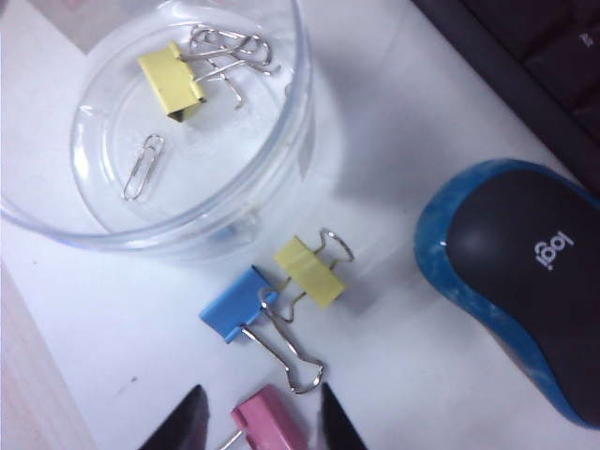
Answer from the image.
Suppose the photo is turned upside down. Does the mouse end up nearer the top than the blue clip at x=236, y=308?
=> No
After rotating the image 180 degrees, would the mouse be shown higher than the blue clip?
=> No
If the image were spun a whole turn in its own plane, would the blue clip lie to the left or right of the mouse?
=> Left
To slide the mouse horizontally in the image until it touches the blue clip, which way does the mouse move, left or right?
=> Left
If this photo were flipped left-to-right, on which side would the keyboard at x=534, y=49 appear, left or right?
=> Left
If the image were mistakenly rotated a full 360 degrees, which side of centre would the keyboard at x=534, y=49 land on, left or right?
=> Right
